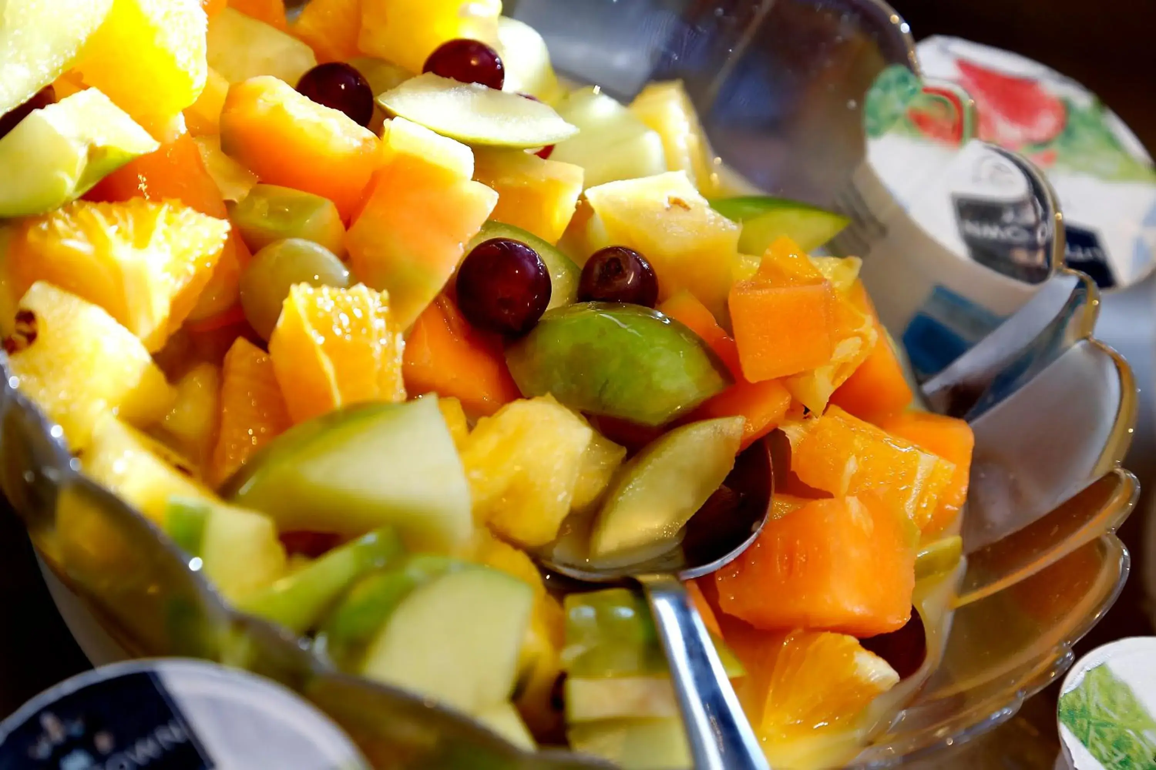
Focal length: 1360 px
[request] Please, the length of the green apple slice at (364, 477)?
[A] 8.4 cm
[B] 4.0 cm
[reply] [B] 4.0 cm
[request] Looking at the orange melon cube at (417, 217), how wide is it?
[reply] 2.3 cm
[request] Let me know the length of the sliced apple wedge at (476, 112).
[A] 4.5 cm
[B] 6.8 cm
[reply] [A] 4.5 cm
